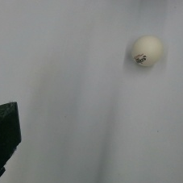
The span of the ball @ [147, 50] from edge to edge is 4.0 centimeters.
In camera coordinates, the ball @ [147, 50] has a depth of 21.6 centimeters.
